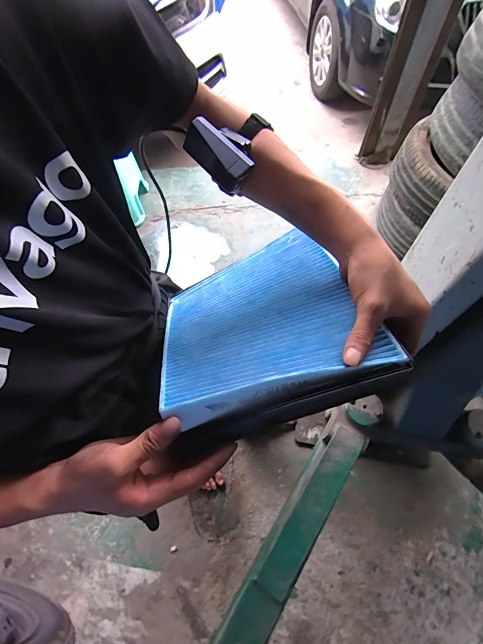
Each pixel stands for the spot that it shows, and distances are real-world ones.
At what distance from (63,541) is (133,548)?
248 millimetres

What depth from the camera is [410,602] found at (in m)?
0.98

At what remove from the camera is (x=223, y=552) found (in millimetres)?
1080

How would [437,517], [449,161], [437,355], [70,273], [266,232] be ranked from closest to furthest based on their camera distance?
[70,273] < [437,355] < [437,517] < [449,161] < [266,232]

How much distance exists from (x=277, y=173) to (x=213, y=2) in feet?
7.74

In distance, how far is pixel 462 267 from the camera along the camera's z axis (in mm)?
421

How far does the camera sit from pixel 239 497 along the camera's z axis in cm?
116.3

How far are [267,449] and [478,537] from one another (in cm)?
74.0

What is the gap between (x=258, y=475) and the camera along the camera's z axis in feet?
3.87

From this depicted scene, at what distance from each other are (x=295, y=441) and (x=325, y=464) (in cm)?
48.9

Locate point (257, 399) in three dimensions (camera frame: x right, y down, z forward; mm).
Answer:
(14, 68, 282)

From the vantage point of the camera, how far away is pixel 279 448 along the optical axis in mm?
1235

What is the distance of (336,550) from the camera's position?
3.481 feet

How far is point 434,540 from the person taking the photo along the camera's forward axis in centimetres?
105.7

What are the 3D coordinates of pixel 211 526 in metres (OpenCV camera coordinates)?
(-0.103, 0.711, 1.118)

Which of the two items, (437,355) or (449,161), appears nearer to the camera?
(437,355)

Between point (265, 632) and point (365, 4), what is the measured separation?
10.039 feet

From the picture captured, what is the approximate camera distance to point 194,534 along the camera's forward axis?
1.12 metres

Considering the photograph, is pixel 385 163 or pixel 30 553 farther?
pixel 385 163

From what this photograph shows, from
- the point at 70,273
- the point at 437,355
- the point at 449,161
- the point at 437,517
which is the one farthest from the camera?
the point at 449,161

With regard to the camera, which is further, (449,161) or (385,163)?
(385,163)

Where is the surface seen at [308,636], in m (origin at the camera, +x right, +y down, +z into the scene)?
(0.201, 0.949, 0.969)

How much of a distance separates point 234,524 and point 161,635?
0.36 metres
